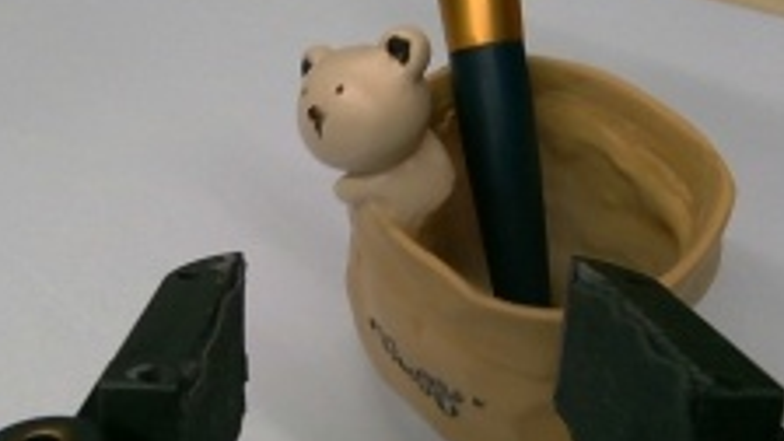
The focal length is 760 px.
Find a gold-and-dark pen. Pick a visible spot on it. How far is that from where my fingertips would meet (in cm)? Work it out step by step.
Where the fingertips would meet: at (387, 299), depth ~ 11.2 cm
Gold-and-dark pen: at (474, 54), depth ~ 16.2 cm
Ahead = object depth - fingertip depth = 16.2 - 11.2 = 5.0 cm
Right of the fingertips ~ 2.2 cm
Down from the fingertips ~ -4.9 cm
Total distance = sqrt(ahead**2 + right**2 + down**2) = sqrt(5.0**2 + 2.2**2 + (-4.9)**2) = 7.3 cm
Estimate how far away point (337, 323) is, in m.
0.232
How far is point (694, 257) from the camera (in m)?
0.137
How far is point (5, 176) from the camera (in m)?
0.309
